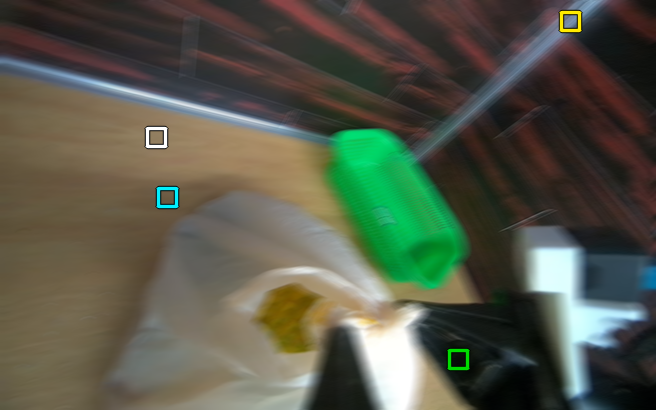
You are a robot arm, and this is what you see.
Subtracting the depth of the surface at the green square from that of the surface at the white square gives 214 mm.
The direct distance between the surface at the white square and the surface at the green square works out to 503 mm.
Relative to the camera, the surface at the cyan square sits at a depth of 354 mm.
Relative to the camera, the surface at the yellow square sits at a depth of 538 mm.
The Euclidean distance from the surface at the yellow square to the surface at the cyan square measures 916 mm.
